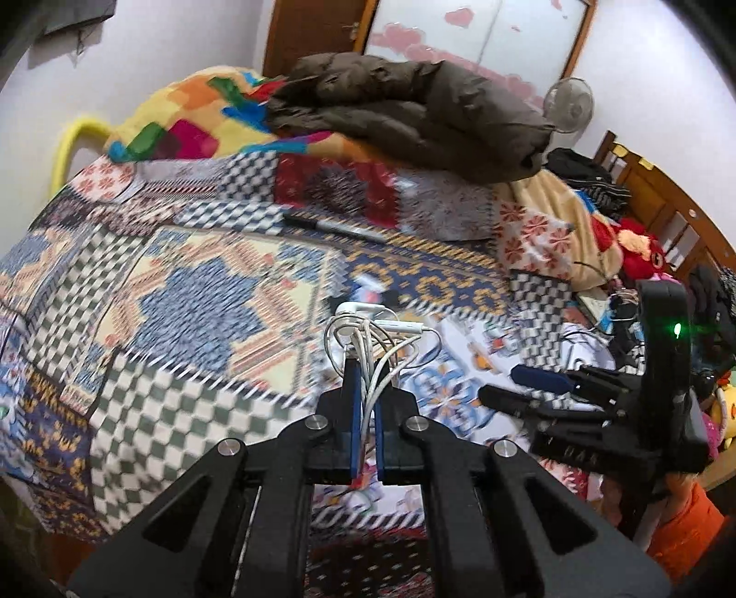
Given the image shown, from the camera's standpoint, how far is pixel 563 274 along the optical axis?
1.225 feet

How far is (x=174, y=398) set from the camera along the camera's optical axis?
0.172 meters

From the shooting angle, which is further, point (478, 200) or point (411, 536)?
point (478, 200)

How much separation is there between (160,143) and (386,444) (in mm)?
667

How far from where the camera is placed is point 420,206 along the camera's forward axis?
16.57 inches

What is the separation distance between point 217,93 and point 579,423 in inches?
32.80

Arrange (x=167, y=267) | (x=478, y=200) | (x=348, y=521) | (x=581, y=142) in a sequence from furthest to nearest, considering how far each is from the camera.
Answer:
(x=581, y=142) → (x=478, y=200) → (x=167, y=267) → (x=348, y=521)

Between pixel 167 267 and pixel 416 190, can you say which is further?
pixel 416 190

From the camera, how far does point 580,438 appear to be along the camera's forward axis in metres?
0.104

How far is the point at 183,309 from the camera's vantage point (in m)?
0.223

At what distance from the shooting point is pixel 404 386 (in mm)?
227

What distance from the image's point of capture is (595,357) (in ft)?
1.371

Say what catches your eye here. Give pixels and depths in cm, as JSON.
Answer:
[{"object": "fan", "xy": [568, 108], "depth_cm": 109.8}, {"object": "patchwork bedspread", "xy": [193, 285], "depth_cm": 24.3}, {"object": "brown jacket", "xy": [405, 111], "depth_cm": 36.6}, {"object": "bright pillow", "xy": [184, 129], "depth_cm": 42.3}]

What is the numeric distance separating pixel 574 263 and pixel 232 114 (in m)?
0.822

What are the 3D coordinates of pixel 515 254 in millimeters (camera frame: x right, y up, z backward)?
(230, 65, -396)

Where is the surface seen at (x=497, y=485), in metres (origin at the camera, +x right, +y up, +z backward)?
(0.033, -0.048, -0.054)

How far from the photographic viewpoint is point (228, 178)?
15.89 inches

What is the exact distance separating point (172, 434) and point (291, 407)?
0.099 metres
